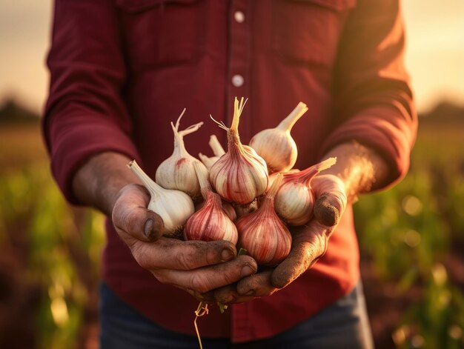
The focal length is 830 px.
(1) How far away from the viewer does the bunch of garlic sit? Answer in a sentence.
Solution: It's roughly 28.5 inches from the lens.
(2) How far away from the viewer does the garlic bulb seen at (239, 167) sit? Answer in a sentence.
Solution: It's roughly 28.4 inches from the lens.
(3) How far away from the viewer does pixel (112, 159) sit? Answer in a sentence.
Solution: It's roughly 33.2 inches from the lens.
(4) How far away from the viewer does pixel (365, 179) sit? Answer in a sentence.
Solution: It's roughly 33.7 inches from the lens.
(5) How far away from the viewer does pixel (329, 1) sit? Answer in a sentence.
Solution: It's roughly 36.6 inches from the lens.
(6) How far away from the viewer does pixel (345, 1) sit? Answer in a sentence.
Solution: It's roughly 37.1 inches from the lens.
